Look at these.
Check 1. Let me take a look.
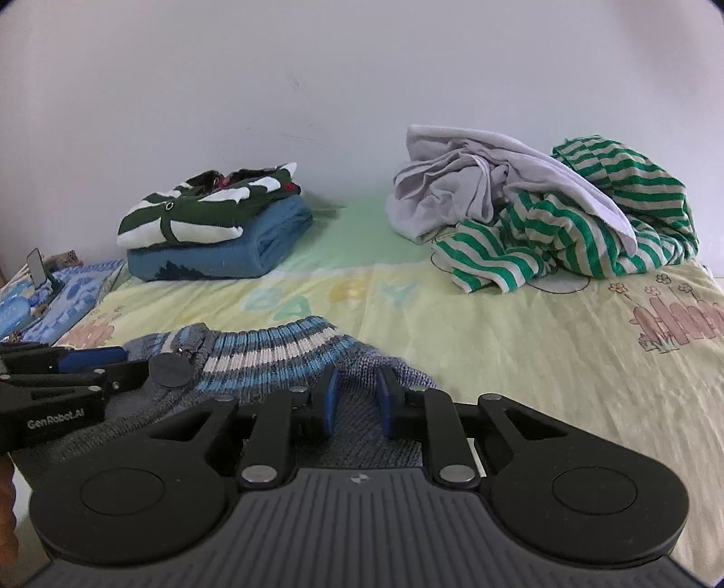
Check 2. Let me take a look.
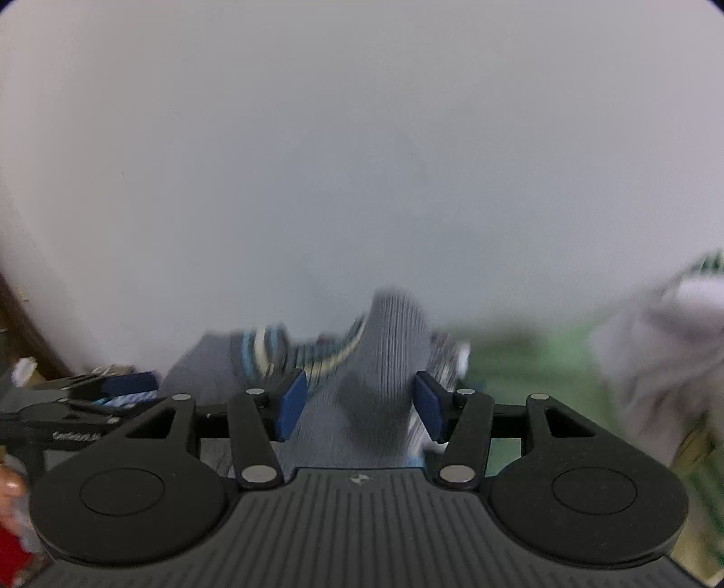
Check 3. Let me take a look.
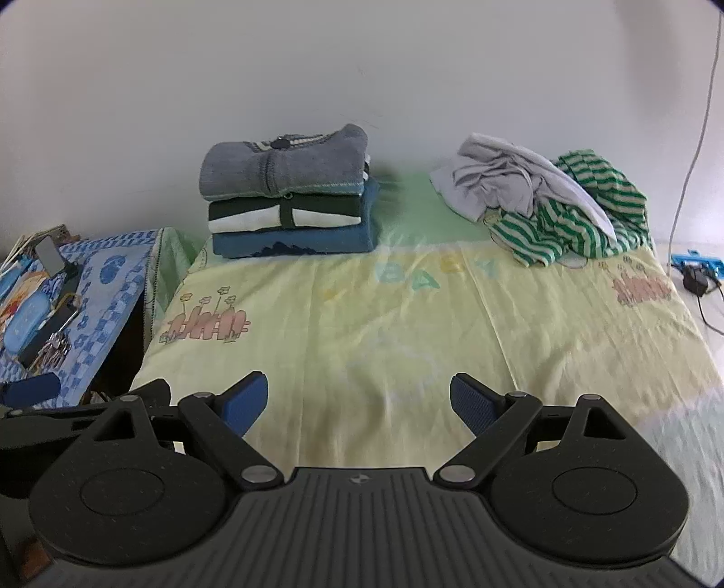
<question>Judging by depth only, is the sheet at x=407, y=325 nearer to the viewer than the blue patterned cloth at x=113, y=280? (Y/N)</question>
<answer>Y</answer>
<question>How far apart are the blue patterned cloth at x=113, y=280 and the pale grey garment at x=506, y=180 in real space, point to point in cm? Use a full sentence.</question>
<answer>The direct distance between the blue patterned cloth at x=113, y=280 and the pale grey garment at x=506, y=180 works out to 70.5 centimetres.</answer>
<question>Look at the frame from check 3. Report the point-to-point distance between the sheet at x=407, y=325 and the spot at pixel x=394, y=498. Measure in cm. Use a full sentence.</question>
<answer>A straight line from the sheet at x=407, y=325 to the spot at pixel x=394, y=498 would be 32.5 centimetres long.</answer>
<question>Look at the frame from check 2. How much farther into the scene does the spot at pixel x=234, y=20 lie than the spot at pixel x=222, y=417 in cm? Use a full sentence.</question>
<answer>The camera's distance to the spot at pixel x=234, y=20 is greater than its distance to the spot at pixel x=222, y=417 by 12.6 centimetres.</answer>
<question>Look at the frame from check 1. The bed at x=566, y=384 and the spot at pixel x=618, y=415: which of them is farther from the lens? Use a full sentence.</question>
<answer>Out of the bed at x=566, y=384 and the spot at pixel x=618, y=415, the one further from the camera is the bed at x=566, y=384.</answer>
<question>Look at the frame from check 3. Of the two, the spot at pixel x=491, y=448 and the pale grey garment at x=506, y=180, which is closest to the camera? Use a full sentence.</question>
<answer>Comparing how far the spot at pixel x=491, y=448 and the pale grey garment at x=506, y=180 are from the camera, the nearer is the spot at pixel x=491, y=448.</answer>
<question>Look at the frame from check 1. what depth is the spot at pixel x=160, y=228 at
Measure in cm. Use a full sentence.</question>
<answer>From where the picture was taken, the spot at pixel x=160, y=228 is about 34.0 centimetres away.</answer>
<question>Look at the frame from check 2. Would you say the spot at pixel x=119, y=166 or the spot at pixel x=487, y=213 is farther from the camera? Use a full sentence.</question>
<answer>From the camera's viewpoint, the farther of the spot at pixel x=119, y=166 and the spot at pixel x=487, y=213 is the spot at pixel x=119, y=166.</answer>
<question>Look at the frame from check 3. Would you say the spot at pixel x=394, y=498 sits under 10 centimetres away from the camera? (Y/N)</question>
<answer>Y</answer>
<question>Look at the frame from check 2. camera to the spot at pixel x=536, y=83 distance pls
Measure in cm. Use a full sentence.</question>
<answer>The spot at pixel x=536, y=83 is at a depth of 18.2 centimetres.</answer>
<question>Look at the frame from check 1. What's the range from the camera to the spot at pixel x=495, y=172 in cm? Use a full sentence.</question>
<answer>The z-distance from the camera to the spot at pixel x=495, y=172 is 30.3 centimetres.</answer>
